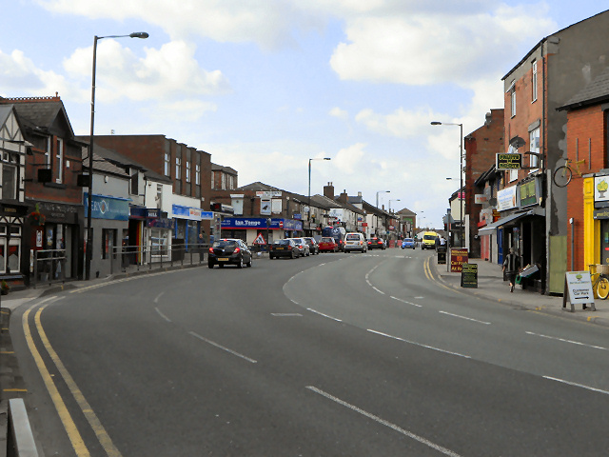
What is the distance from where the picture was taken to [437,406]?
7.26 m

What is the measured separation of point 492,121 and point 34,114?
43.8 m

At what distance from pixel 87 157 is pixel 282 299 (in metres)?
17.9

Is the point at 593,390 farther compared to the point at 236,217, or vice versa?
the point at 236,217

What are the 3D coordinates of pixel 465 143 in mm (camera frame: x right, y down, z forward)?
(15610, -8243, 60281)

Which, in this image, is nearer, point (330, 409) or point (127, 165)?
point (330, 409)

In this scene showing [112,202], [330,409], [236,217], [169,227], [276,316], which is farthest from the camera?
[236,217]

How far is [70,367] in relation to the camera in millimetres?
9219

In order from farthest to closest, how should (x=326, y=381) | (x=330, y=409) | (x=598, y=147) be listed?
(x=598, y=147) → (x=326, y=381) → (x=330, y=409)

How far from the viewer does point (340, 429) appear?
6328 mm

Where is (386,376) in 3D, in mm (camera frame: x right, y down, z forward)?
(1167, 2097, 8828)

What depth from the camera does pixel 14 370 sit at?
8805 mm

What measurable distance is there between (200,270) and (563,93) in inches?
798

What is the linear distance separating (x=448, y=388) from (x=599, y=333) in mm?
7204

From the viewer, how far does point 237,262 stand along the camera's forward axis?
36.6 metres

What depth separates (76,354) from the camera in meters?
10.3

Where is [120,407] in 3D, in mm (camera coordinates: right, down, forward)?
(-2120, 2054, 7172)

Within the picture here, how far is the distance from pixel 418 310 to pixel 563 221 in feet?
28.9

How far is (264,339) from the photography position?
1198 cm

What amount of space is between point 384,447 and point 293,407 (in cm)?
162

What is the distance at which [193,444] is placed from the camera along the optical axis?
589cm

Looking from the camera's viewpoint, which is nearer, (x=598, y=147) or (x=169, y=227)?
(x=598, y=147)

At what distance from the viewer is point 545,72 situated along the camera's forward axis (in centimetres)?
2373
